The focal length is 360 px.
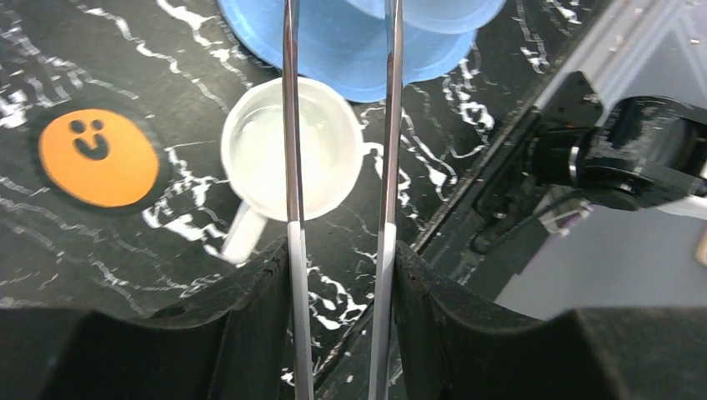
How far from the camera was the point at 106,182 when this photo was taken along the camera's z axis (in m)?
0.26

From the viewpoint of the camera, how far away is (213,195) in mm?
292

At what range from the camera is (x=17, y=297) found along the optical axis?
25.7 cm

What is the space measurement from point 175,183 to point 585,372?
294 millimetres

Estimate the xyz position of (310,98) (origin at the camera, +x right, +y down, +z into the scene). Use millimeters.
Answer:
(-24, -68, 234)

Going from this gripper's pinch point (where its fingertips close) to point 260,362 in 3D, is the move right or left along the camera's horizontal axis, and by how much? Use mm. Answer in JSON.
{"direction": "left", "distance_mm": 21}

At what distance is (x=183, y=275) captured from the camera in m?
0.29

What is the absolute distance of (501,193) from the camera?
1.270 ft

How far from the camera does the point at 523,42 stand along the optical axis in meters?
0.37

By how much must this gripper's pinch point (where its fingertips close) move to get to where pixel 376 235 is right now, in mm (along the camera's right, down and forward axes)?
(31, 13, 200)

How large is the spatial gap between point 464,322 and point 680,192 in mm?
300

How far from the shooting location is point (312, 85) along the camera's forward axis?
21.9 centimetres

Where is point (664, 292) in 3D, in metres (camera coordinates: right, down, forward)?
(0.475, 0.134, 0.533)

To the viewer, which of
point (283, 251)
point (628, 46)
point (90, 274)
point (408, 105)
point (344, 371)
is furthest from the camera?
point (628, 46)

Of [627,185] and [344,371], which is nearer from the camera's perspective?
[627,185]

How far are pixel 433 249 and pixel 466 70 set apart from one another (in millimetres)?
183

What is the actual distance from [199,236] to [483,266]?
0.974 ft

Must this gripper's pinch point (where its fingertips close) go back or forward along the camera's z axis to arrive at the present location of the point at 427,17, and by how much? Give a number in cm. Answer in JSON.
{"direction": "forward", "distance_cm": 5.6}

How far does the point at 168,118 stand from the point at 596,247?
51.3cm

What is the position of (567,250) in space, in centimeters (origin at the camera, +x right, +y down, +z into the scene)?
(27.4, 5.8, 44.5)

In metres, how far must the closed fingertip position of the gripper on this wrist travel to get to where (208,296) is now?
0.07

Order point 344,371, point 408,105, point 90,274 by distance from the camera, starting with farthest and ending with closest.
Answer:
point 344,371 > point 408,105 > point 90,274

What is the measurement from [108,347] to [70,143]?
277 mm

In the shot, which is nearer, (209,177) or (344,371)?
(209,177)

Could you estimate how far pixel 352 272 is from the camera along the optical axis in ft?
1.14

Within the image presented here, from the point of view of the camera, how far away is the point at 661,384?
30mm

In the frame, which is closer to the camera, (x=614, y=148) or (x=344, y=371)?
(x=614, y=148)
